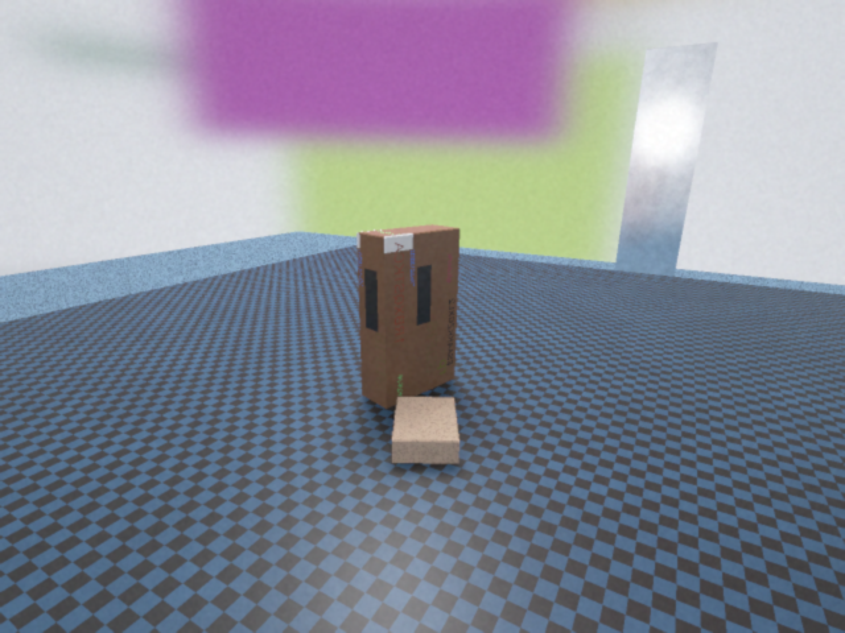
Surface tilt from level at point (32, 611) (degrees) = 0°
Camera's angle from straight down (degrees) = 72°
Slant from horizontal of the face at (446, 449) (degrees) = 89°
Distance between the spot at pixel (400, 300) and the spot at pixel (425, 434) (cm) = 9cm
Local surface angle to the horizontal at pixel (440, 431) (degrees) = 0°
